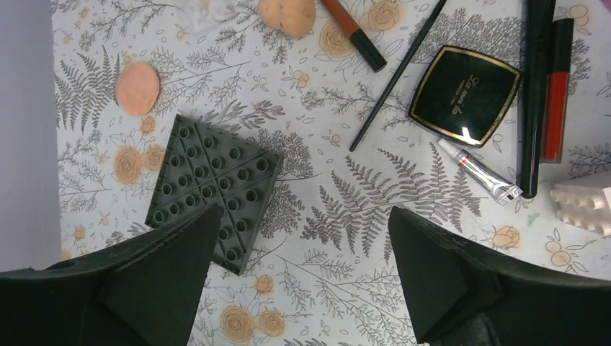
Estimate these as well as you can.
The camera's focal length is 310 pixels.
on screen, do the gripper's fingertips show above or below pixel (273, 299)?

In the picture, the gripper's fingertips are above pixel (273, 299).

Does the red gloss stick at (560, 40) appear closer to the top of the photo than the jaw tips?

Yep.

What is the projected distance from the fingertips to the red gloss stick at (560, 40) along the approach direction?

Still 13.6 cm.

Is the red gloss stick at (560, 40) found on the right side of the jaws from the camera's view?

yep

